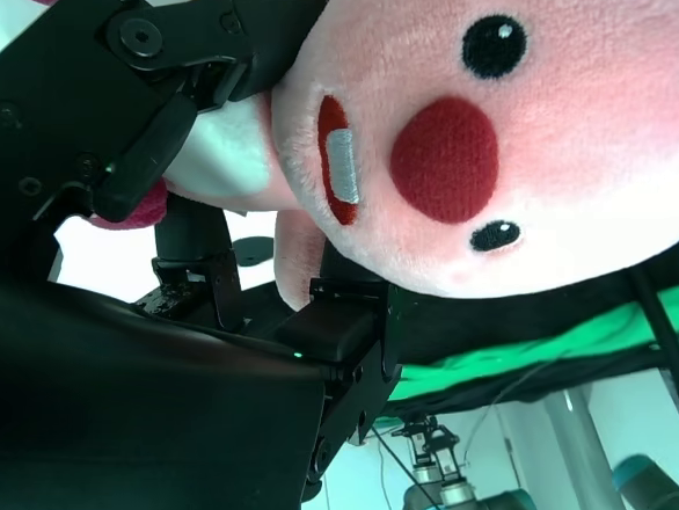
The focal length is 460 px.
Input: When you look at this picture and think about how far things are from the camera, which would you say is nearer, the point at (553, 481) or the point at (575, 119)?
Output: point at (575, 119)
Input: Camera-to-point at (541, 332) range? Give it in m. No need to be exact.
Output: 0.85
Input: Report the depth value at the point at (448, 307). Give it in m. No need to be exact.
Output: 0.87
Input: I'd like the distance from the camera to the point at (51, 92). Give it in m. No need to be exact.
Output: 0.06
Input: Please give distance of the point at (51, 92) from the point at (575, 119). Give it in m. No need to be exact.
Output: 0.08
